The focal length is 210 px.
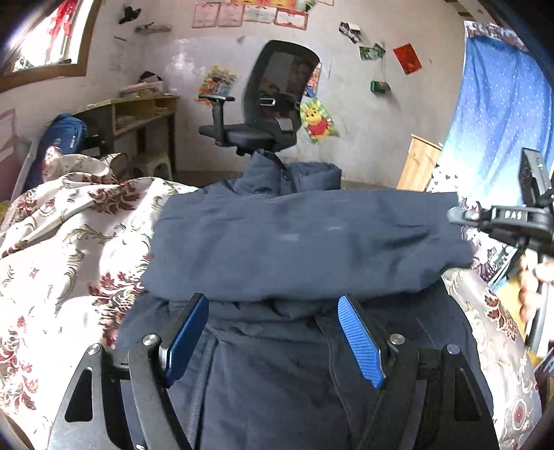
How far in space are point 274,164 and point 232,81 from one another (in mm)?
1535

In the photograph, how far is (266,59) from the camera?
0.677 metres

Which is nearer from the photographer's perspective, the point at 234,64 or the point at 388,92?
the point at 234,64

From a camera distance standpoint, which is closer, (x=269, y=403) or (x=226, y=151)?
(x=269, y=403)

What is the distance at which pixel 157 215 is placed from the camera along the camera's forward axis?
412mm

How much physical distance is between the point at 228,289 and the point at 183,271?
0.200 feet

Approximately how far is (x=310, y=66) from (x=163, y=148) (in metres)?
1.389

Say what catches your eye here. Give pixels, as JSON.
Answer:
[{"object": "floral-covered bed", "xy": [69, 249]}, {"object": "navy padded jacket", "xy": [304, 242]}]

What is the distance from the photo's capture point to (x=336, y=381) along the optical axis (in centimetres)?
17.4

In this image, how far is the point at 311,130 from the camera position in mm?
1771

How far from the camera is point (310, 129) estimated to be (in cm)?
176.6

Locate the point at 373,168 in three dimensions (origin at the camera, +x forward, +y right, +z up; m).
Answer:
(2.086, 1.107, 0.815)

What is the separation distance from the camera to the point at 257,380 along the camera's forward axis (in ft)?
0.522

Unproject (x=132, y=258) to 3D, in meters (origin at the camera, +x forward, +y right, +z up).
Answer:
(0.317, -0.249, -0.030)

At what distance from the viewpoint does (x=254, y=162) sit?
0.445 m

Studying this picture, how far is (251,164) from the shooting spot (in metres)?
0.449

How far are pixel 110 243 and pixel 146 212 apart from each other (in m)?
0.117

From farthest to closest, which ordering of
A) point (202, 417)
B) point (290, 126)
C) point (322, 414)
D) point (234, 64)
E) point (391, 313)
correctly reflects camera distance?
point (234, 64)
point (290, 126)
point (391, 313)
point (322, 414)
point (202, 417)
